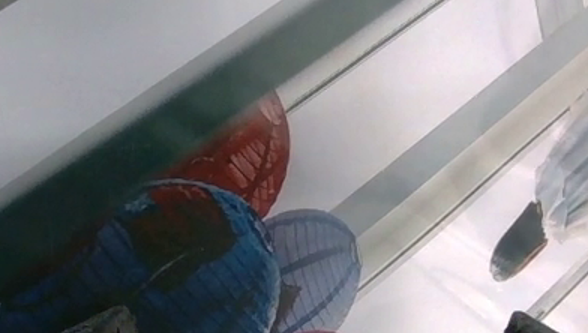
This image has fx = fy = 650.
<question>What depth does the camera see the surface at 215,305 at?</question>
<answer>16.3 cm, roughly.</answer>
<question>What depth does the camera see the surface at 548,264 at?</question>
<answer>23.6 cm, roughly.</answer>
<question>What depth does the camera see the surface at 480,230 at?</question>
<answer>21.0 cm, roughly.</answer>
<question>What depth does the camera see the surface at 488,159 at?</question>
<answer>20.1 cm, roughly.</answer>
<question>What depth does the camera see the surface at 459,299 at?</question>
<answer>21.5 cm, roughly.</answer>
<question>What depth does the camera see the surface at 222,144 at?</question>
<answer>15.2 cm, roughly.</answer>
